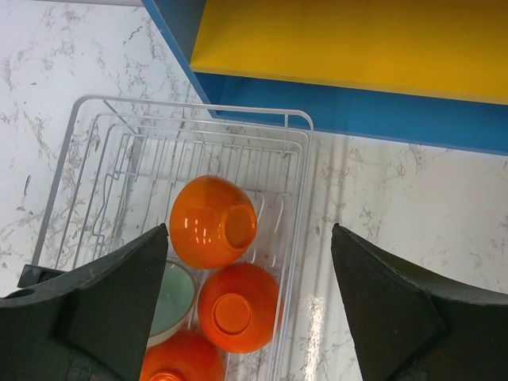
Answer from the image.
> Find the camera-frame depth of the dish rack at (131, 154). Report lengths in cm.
49.9 cm
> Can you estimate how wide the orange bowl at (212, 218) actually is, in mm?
99 mm
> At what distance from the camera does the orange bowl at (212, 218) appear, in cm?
33.7 cm
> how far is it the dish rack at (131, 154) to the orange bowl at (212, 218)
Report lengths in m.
0.239 m
